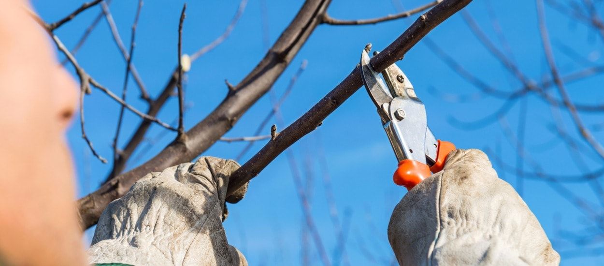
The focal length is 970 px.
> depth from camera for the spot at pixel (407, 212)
Close to 59.7 cm.
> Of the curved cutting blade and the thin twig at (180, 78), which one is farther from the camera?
The thin twig.
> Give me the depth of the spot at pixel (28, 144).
About 35.8 cm from the camera.
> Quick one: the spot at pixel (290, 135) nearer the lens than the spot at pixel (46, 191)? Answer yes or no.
No
